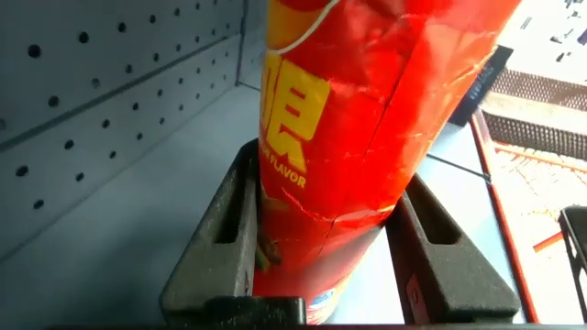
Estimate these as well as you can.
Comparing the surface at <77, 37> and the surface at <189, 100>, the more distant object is the surface at <189, 100>.
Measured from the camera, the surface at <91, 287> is 0.140 m away.
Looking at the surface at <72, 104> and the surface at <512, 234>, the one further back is the surface at <512, 234>.
